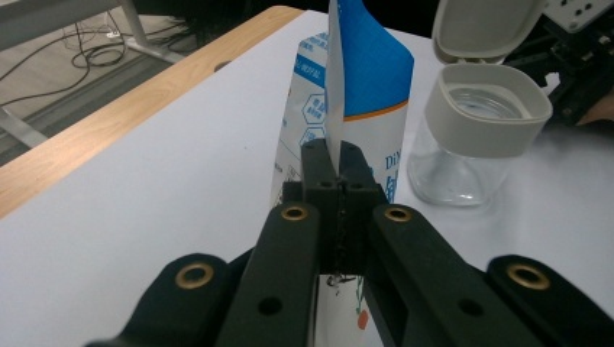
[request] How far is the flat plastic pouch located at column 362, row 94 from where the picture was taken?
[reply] 121 millimetres
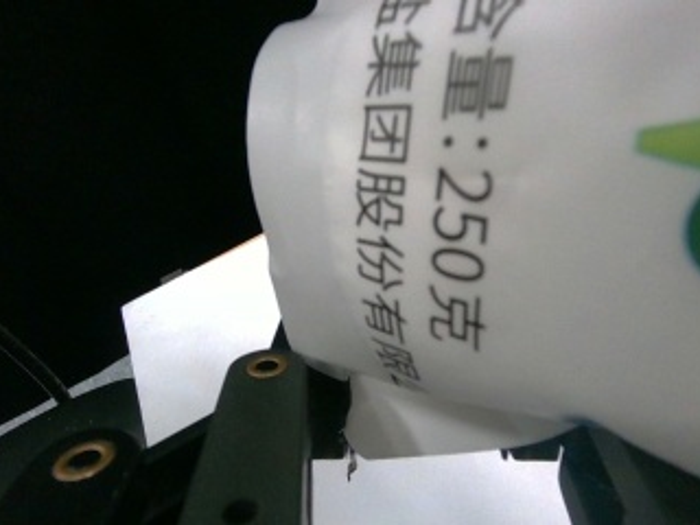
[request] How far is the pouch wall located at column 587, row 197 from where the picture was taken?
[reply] 49 millimetres
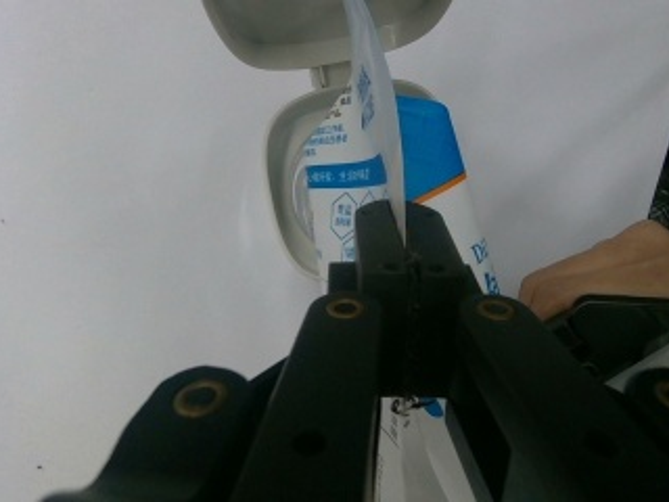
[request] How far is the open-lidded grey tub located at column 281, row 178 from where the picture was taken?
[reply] 181 millimetres
